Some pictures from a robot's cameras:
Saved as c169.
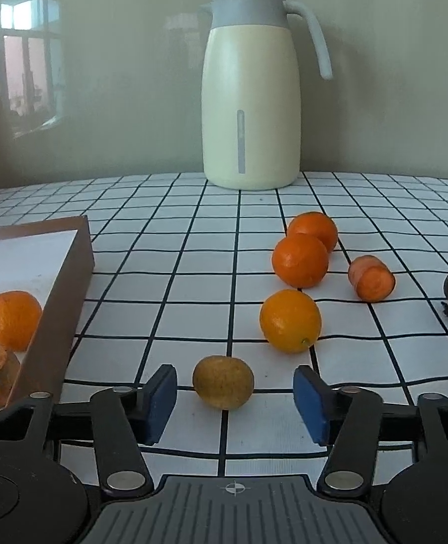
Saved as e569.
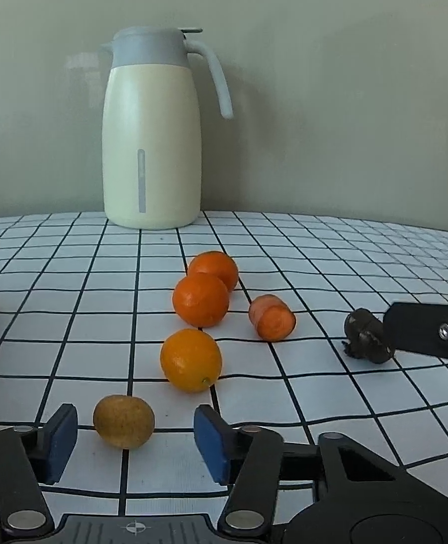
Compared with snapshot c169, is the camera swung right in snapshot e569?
yes
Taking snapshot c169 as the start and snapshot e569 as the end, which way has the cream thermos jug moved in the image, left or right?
left
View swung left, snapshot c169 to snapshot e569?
no
